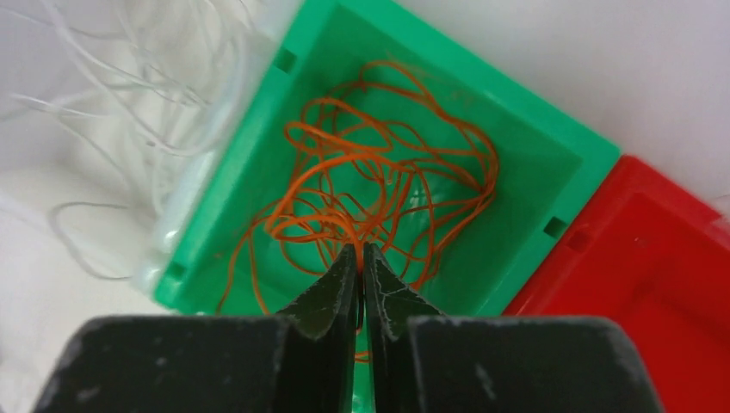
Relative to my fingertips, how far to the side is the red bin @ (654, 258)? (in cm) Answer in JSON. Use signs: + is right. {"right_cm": 16.7}
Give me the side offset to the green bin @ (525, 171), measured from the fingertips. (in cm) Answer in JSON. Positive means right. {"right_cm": 7.2}
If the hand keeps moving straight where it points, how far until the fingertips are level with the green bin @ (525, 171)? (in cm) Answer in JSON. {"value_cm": 3.2}
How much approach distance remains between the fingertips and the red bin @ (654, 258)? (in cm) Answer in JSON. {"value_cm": 2.8}
